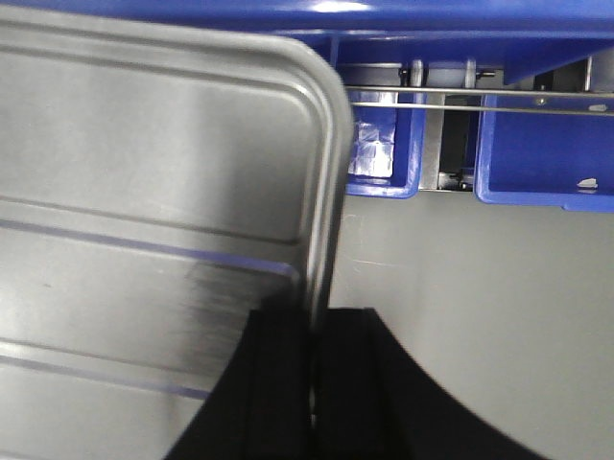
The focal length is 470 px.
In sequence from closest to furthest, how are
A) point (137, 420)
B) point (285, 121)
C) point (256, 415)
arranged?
point (256, 415), point (285, 121), point (137, 420)

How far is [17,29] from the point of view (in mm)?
113

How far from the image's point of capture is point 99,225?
4.97 inches

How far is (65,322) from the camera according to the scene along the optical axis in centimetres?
13.4

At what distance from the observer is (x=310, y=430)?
7.4 cm

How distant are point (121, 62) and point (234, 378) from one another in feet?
0.259

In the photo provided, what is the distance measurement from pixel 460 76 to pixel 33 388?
1.224 ft

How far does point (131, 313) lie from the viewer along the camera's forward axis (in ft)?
0.430

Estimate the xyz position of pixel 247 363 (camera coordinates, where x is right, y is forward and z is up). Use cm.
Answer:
(-1.1, 8.9, -2.8)

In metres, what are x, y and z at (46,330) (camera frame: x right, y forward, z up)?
(-0.074, 0.136, -0.033)

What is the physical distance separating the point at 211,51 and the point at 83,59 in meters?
0.034

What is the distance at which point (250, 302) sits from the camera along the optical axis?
0.124 m

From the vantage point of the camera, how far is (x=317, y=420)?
77mm

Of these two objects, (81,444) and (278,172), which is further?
(81,444)

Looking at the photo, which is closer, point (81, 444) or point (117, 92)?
point (117, 92)

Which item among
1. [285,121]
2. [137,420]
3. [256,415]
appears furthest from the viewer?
[137,420]

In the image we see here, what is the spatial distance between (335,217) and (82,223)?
0.224ft

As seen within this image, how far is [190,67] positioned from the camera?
113mm

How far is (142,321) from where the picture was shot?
0.131 metres

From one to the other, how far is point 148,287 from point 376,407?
2.92 inches

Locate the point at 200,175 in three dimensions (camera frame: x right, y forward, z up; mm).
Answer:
(-27, 120, 10)

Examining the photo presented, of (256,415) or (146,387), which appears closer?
(256,415)

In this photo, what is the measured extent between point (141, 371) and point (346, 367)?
0.241 feet
